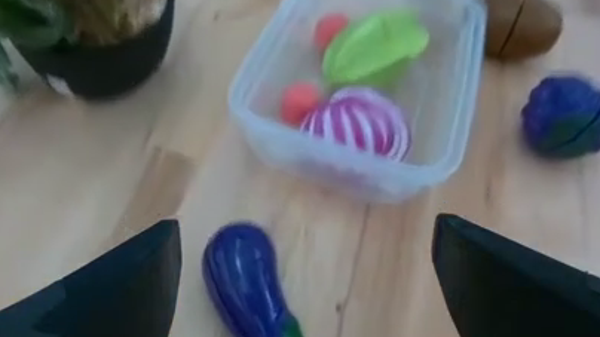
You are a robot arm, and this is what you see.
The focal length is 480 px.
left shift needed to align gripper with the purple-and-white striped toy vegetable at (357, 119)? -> no
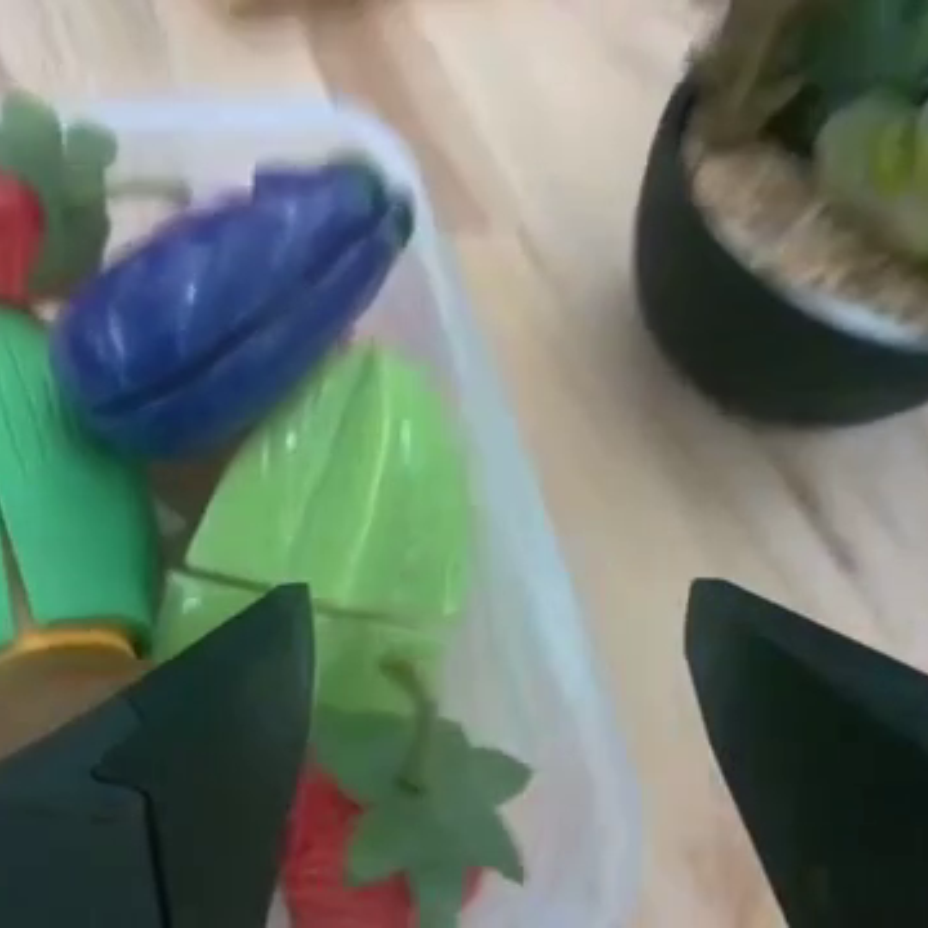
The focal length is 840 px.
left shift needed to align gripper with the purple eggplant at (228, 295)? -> yes
